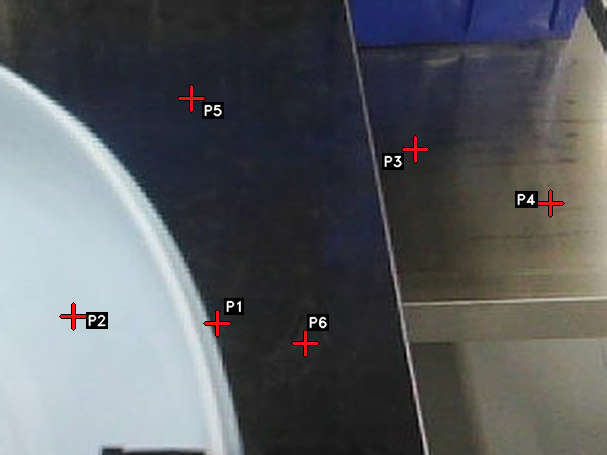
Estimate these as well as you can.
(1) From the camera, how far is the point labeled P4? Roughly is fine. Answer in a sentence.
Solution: That's 40 in.
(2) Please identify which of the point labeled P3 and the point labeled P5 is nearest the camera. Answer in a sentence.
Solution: The point labeled P5 sits closer.
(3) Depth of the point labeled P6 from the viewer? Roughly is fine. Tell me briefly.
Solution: 14 in, roughly.
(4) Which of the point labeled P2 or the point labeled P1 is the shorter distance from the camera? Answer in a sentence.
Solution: The point labeled P2 is closer.
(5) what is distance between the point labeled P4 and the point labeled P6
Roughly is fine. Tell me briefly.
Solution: About 28 in, straight-line.
